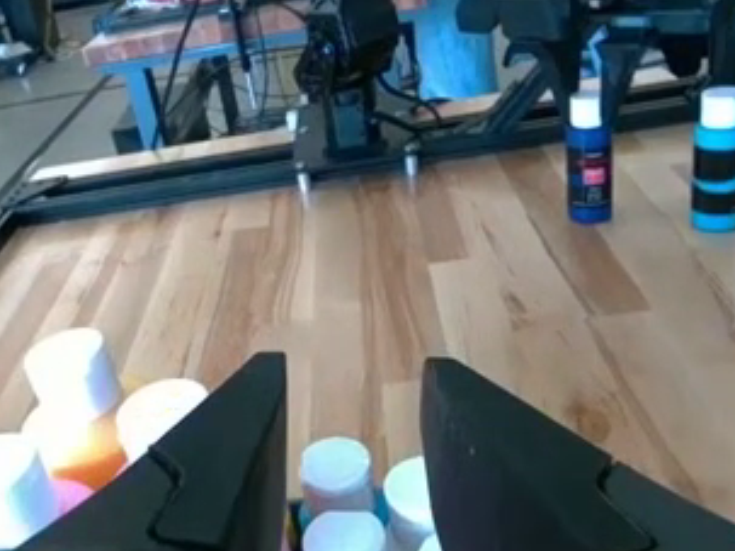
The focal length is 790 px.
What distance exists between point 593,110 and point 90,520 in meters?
0.57

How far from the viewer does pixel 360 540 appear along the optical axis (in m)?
0.25

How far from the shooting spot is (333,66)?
73.1cm

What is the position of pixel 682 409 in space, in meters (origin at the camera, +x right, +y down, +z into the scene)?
(0.165, 0.070, 0.433)

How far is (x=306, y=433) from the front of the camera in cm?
45.5

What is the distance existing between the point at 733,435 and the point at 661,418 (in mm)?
34

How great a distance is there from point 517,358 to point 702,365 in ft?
0.33

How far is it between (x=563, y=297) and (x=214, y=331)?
0.24 meters

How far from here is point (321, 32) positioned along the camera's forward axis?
720 millimetres

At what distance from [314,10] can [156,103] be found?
1.20 m

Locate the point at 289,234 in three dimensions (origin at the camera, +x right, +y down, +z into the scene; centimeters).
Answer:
(-7.0, -3.7, 69.5)

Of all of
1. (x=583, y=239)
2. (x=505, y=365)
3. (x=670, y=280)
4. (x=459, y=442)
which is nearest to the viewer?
(x=459, y=442)

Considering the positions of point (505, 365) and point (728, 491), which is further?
point (505, 365)

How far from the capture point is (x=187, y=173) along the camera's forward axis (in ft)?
2.76

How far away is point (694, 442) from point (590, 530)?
381mm

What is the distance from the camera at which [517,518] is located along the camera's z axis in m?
0.07

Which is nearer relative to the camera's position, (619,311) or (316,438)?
(316,438)

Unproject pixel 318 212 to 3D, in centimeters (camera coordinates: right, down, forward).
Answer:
(-4.6, -5.8, 72.3)

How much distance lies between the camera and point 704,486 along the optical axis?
1.266 ft

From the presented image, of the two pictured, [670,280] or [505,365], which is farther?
[670,280]

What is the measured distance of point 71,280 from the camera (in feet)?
2.21

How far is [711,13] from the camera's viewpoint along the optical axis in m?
0.49

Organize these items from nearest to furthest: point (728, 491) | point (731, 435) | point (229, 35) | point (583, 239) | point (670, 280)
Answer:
point (728, 491)
point (731, 435)
point (670, 280)
point (583, 239)
point (229, 35)
